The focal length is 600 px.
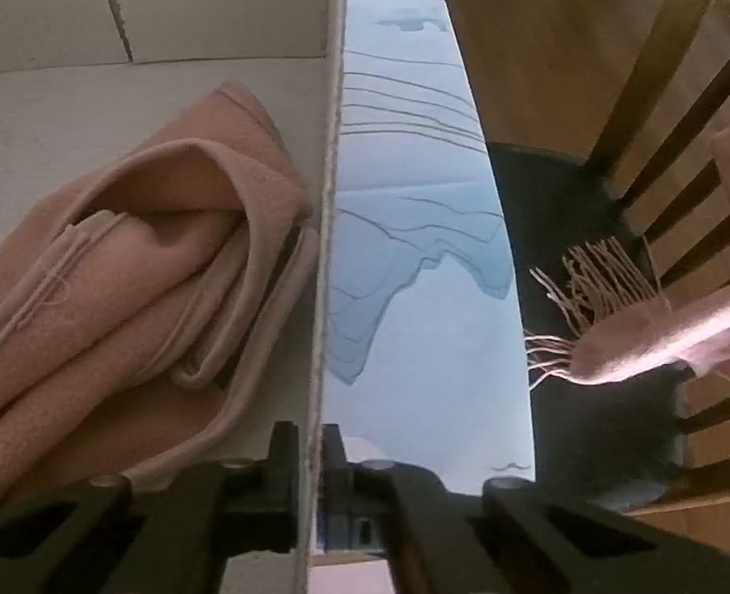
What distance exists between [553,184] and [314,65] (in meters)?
0.445

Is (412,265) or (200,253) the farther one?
(412,265)

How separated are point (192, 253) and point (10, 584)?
0.144 m

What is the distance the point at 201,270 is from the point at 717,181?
0.511m

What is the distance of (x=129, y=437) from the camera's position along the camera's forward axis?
0.580 feet

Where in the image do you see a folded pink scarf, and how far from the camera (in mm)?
[96,310], 169 mm

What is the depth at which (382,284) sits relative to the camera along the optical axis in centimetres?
23.1

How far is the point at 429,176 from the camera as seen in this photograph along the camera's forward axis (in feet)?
0.832

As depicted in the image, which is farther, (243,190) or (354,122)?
(354,122)

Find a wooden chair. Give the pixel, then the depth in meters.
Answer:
(659, 60), 0.514 meters

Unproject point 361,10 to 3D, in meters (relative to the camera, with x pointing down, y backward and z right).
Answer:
(-0.153, -0.299, 0.001)

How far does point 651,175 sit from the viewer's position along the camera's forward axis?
594 millimetres

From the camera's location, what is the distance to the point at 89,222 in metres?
0.176

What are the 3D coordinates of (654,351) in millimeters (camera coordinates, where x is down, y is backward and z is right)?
(45, -461, 242)

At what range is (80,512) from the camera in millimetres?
73

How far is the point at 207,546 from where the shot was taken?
0.232 ft

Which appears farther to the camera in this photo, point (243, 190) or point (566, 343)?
point (566, 343)

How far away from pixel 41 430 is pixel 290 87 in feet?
0.605

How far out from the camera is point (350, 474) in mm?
101
